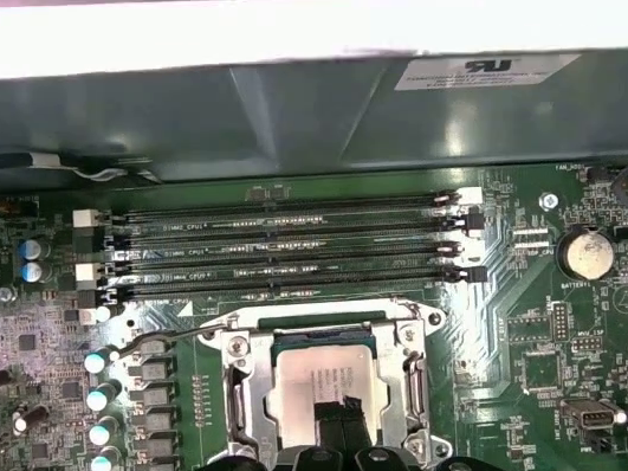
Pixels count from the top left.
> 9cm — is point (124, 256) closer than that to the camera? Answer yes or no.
No.
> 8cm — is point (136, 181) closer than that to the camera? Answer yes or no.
No.
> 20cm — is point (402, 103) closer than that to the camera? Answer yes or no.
Yes.
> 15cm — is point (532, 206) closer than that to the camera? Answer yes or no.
No.
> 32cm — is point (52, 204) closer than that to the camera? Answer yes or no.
Yes.
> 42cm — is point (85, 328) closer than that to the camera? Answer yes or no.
Yes.
